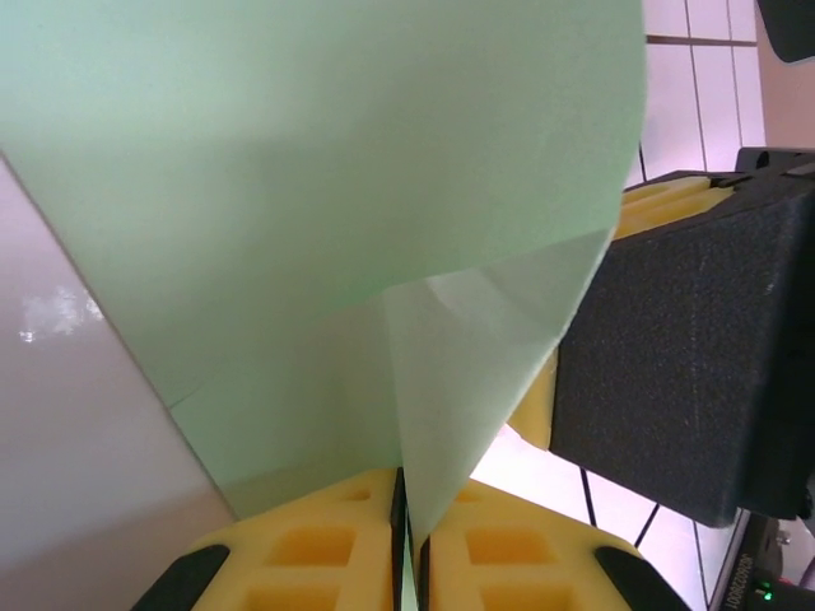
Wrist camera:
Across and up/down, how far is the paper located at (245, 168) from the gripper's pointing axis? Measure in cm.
left: 3.0 cm / up: 5.5 cm
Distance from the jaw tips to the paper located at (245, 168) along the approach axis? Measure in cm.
2.1 cm
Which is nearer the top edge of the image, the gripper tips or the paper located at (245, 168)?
the paper located at (245, 168)
